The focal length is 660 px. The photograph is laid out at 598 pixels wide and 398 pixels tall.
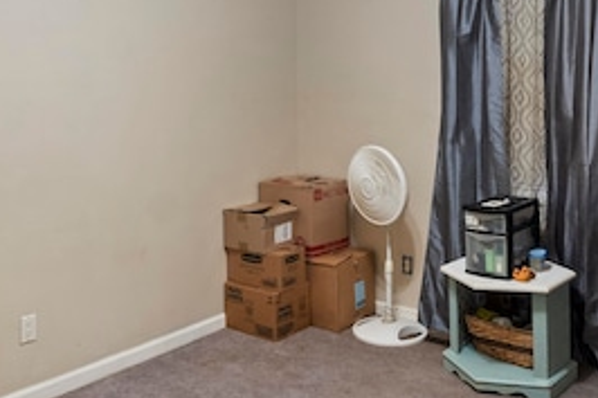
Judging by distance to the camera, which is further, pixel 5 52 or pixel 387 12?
pixel 387 12

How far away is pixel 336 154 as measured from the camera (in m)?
4.22

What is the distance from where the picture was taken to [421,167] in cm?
389

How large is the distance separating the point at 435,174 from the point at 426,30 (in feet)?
2.72

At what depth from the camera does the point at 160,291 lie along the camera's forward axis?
3.60 m

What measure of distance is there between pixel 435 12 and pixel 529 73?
65cm

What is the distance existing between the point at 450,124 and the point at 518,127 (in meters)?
0.35

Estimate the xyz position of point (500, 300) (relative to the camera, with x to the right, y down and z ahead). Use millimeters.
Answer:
(1024, 496, 3479)

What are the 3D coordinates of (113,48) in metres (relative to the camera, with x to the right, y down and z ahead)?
(-0.92, -0.75, 3.20)

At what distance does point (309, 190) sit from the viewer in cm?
388

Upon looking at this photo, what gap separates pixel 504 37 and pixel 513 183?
2.54ft

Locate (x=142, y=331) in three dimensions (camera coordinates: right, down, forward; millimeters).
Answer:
(-803, 662, 3533)

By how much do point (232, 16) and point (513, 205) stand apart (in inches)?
75.1

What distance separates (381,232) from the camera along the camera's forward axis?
412 centimetres

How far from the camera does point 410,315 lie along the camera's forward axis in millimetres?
4050

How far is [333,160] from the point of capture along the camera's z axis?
13.9ft

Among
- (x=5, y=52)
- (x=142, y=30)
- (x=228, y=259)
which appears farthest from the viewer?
(x=228, y=259)

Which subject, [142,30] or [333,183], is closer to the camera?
[142,30]

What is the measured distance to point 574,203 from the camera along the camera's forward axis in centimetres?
330

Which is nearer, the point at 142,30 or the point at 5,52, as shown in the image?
the point at 5,52

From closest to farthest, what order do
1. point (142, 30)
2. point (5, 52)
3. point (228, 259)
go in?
1. point (5, 52)
2. point (142, 30)
3. point (228, 259)

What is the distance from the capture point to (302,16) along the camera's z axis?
167 inches

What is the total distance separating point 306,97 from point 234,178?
77cm
